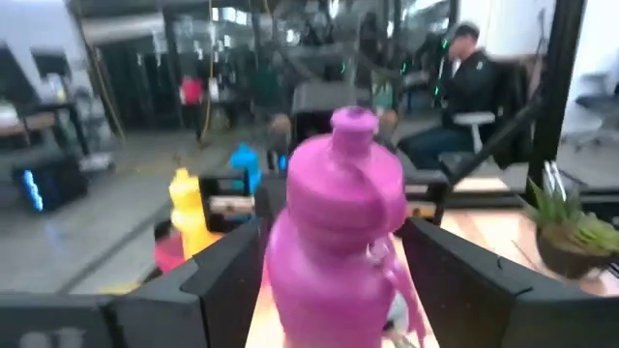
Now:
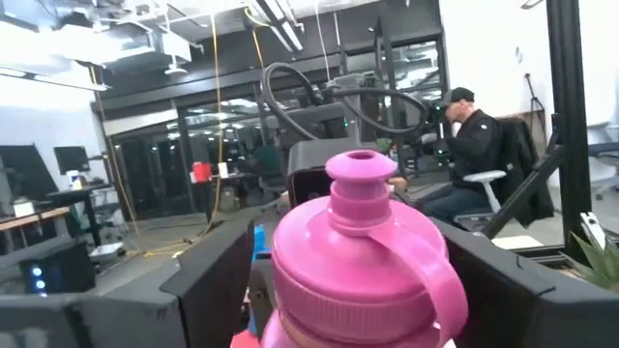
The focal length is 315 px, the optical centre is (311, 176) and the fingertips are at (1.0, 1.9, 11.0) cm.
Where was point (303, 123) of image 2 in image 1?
[304, 63]
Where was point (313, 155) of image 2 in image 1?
[315, 97]
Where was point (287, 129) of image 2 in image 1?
[290, 69]
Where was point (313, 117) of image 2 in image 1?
[315, 58]
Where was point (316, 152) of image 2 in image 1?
[317, 95]
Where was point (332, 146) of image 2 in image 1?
[331, 89]
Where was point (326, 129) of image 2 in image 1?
[325, 65]
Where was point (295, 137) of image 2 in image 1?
[297, 77]
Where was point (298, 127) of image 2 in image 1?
[300, 69]
